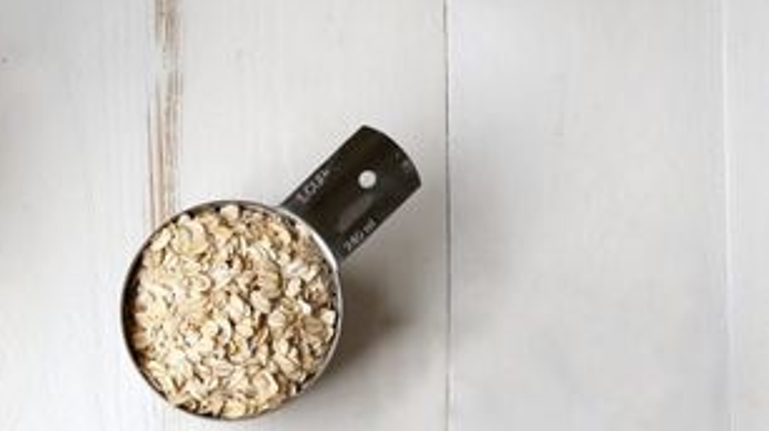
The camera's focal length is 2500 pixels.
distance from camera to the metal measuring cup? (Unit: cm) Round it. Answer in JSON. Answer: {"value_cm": 96}
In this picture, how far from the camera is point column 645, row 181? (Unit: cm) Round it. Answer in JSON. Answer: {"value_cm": 103}
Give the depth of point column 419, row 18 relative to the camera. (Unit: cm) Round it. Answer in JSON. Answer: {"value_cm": 102}
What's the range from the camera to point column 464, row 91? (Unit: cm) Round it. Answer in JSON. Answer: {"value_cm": 102}
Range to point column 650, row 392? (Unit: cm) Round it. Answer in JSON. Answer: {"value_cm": 102}
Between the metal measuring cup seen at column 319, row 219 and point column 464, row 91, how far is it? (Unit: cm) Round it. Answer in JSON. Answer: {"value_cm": 10}
